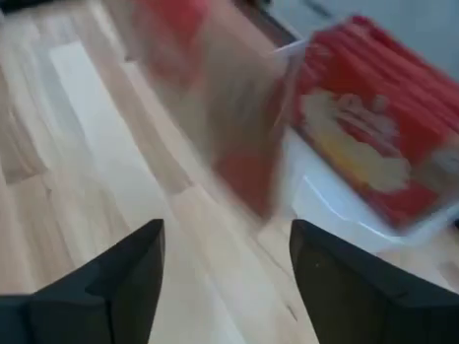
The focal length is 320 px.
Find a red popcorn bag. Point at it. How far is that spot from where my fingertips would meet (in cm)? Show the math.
Where the fingertips would meet: pixel (230, 233), depth ≈ 10.9 cm
Red popcorn bag: pixel (404, 132), depth ≈ 24.3 cm
Ahead = object depth - fingertip depth = 24.3 - 10.9 = 13.4 cm
Right of the fingertips ≈ 14.6 cm
Down from the fingertips ≈ -5.4 cm
Distance = √(ahead² + right² + down²) = √(13.4² + 14.6² + (-5.4)²) = 20.5 cm
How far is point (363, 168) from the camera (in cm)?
28.7
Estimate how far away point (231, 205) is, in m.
0.301
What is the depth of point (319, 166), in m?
0.322
